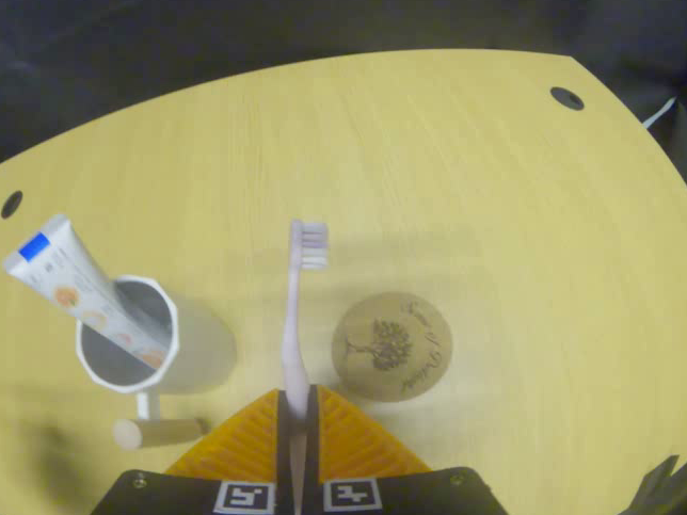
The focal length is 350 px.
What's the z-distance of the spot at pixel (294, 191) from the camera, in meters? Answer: 0.332
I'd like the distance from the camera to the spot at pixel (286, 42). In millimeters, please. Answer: 423
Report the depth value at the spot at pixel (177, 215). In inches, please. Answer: 12.7
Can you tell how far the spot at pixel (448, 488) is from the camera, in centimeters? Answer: 6.8
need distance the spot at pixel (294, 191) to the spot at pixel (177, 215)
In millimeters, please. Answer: 122
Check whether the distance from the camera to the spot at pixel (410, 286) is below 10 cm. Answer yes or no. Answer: no
